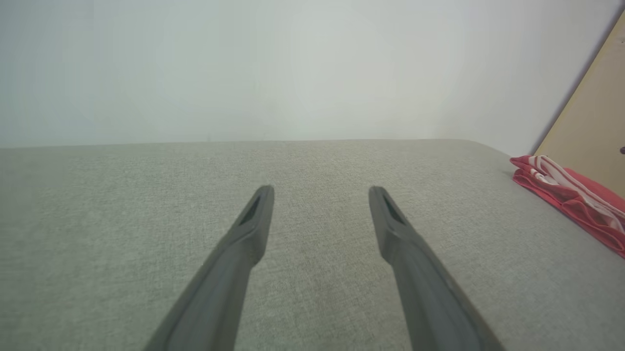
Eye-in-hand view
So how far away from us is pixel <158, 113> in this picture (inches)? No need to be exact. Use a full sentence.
The estimated depth of pixel <158, 113> from the camera is 16in.
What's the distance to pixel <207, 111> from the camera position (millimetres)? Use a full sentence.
Along the camera's viewing axis, pixel <207, 111> is 443mm out.
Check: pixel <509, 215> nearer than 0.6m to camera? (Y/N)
Y
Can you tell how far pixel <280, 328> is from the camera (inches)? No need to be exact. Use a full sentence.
The distance from the camera to pixel <280, 328> is 5in.
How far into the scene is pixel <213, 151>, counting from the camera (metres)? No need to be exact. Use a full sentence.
Seen from the camera, pixel <213, 151> lies at a depth of 0.28m.
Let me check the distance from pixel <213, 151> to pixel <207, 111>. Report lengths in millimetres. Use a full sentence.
Measured point to point, pixel <213, 151> and pixel <207, 111> are 205mm apart.
